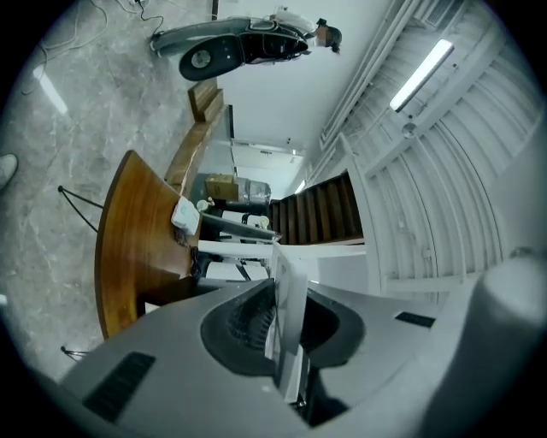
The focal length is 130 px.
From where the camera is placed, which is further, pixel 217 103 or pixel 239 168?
pixel 239 168

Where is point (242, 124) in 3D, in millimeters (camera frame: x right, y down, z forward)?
(-775, -2145, 2580)

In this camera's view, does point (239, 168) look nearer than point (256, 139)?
No

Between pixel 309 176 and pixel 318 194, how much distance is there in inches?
47.87

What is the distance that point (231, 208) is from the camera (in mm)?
2344

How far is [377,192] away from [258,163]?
10.477 ft

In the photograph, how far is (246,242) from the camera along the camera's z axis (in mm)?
1412

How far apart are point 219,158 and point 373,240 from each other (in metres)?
3.01

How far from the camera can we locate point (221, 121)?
202.5 cm

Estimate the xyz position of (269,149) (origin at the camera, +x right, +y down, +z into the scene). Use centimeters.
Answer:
(-16.1, -180.0, 321.2)

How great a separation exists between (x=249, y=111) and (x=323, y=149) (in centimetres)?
188.4

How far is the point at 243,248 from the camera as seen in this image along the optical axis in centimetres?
136.1

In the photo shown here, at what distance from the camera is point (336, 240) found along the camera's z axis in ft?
7.09

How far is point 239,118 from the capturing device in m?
2.43

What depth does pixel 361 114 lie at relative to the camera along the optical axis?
6.072 ft

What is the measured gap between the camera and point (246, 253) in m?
1.37
